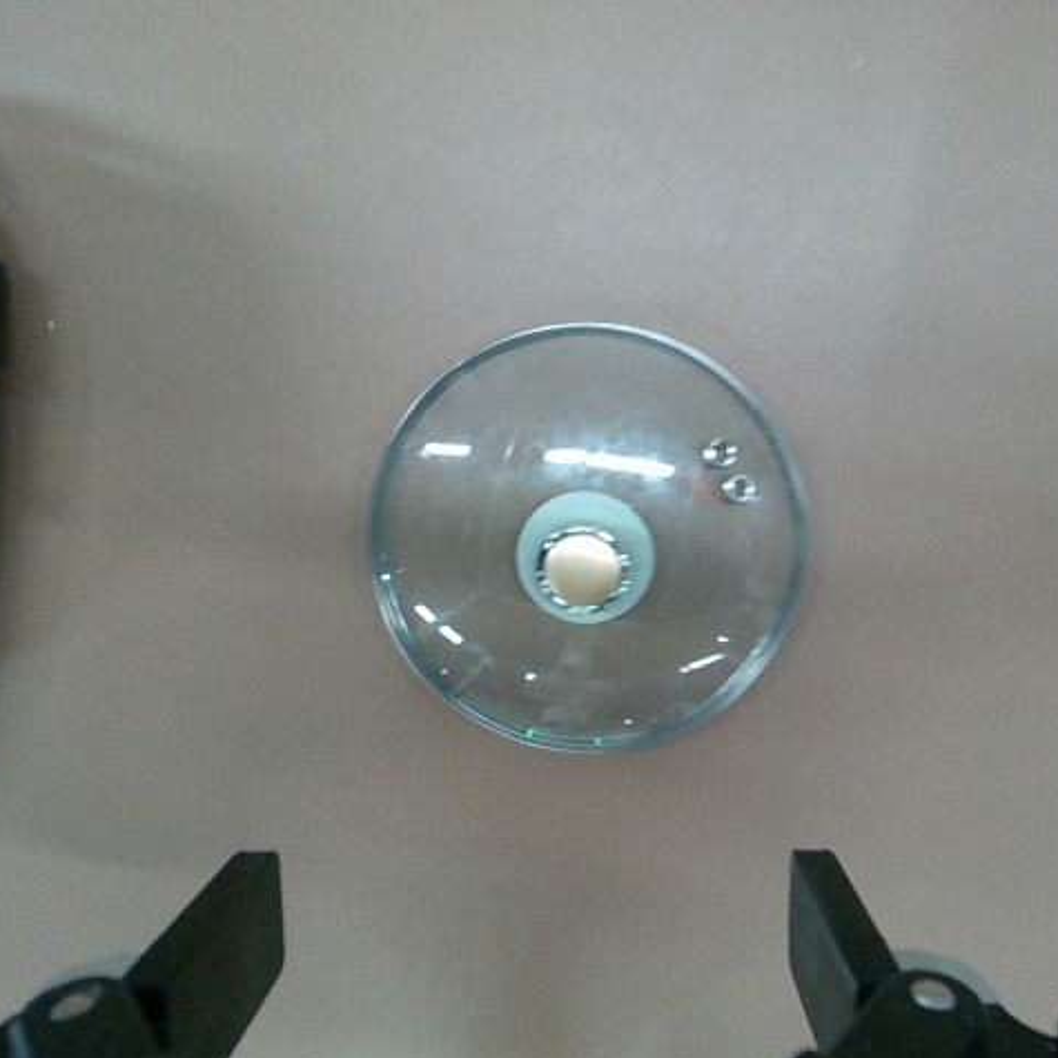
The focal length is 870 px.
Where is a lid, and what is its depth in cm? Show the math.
Pixel: (477, 468)
Edge pixels: (370, 537), (807, 537)
Size in pixels = 807 - 370 = 437 px
Actual size ≈ 23.9 cm
Distance from the camera = focal length · actual size / size in pixels = 870 · 23.9 / 437 = 47.6 cm
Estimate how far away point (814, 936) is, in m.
0.136
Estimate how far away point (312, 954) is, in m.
0.536
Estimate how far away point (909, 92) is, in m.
0.423
